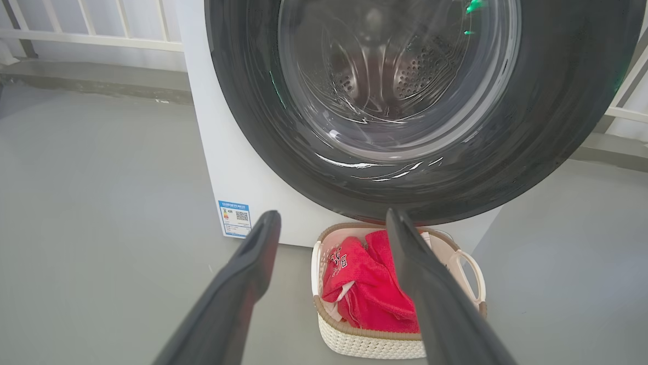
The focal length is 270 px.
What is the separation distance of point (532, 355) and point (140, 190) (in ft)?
3.397

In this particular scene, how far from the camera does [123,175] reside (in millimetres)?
750

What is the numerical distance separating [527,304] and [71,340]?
3.225 ft

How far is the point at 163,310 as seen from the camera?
0.504 m

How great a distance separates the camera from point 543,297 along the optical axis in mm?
659

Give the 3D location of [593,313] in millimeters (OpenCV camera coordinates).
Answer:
(726, 353, 640)

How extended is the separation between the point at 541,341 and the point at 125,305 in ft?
2.943

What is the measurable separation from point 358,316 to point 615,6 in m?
0.584

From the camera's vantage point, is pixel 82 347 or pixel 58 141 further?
pixel 58 141

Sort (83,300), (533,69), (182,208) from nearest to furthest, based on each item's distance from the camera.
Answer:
(533,69)
(83,300)
(182,208)

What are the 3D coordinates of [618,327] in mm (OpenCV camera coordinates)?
(785, 385, 617)

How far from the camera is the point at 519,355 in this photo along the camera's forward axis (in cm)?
51.5

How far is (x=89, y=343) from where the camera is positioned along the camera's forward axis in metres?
0.443

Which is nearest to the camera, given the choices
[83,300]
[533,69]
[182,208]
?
[533,69]

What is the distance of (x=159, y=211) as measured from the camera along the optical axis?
678mm

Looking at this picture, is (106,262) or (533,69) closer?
(533,69)

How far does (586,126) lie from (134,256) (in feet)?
2.762

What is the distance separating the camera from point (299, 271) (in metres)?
0.614

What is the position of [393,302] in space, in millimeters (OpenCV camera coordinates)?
(125, 215, 464)

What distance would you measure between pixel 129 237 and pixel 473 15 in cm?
79.1

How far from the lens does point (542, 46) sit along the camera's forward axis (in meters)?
0.335

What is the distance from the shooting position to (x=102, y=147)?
82.6cm
